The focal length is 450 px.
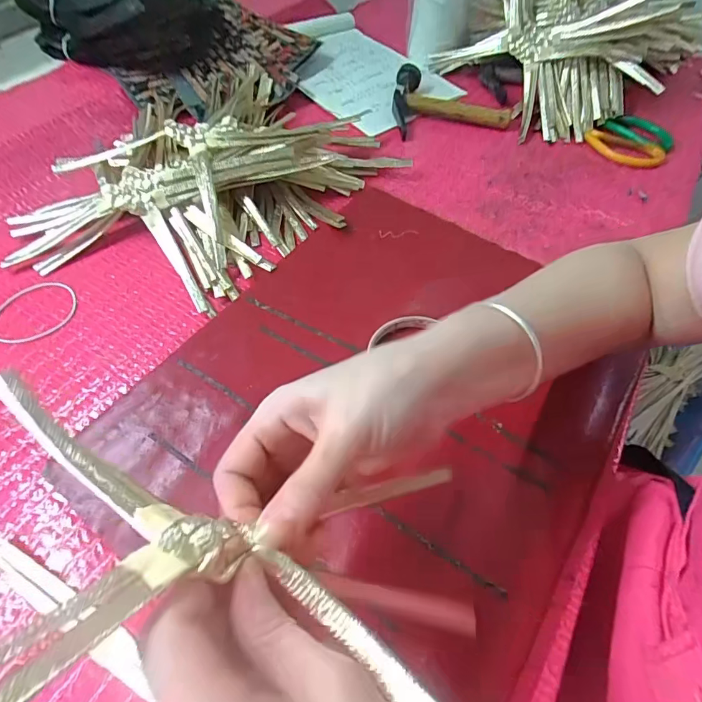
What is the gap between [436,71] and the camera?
66.4 cm

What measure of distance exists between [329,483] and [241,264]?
0.987 ft

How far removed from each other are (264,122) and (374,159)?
17.2 cm

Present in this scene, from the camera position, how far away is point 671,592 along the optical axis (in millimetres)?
299

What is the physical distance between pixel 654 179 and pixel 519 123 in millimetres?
180

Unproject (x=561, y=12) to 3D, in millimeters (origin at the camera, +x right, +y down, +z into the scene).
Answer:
(268, -431, 571)

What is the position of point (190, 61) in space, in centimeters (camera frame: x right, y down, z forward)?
(-20.9, -37.5, 58.0)

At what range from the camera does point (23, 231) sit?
0.445m

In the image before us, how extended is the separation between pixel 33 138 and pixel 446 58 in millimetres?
547

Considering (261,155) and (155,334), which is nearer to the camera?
(155,334)

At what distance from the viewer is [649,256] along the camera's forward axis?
29.7 centimetres

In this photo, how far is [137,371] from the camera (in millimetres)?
364

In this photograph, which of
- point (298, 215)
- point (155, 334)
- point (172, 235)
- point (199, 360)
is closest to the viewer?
point (199, 360)

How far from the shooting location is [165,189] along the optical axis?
0.436 m

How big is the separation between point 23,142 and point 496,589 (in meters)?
0.621

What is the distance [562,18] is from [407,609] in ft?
2.274

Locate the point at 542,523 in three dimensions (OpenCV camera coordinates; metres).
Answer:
(0.121, 0.109, 0.282)

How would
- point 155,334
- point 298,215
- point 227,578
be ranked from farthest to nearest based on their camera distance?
1. point 298,215
2. point 155,334
3. point 227,578

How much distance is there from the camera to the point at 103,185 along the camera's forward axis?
44.1cm

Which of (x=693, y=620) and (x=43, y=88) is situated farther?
(x=43, y=88)

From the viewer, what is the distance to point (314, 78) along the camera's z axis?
25.09 inches

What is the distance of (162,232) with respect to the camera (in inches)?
16.88

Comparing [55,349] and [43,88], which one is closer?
[55,349]
